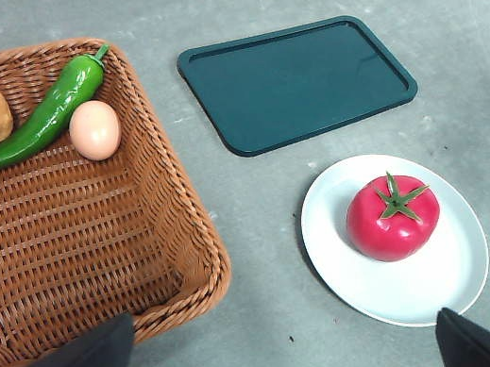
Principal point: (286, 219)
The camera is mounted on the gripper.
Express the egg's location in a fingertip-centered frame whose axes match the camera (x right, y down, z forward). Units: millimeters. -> (-170, -115, 255)
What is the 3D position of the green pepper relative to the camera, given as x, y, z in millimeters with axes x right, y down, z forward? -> (-185, -128, 388)
